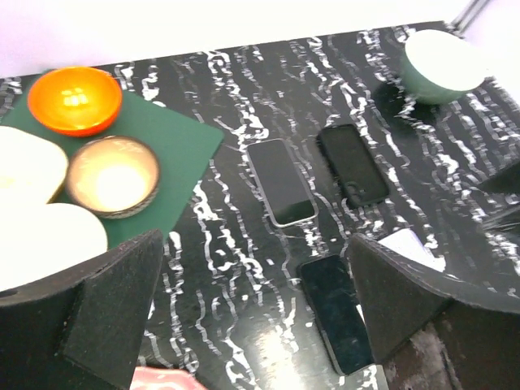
Estimate the straight-line distance from the gripper tips to the black phone at (361,180). Measure in inches.
16.1 inches.
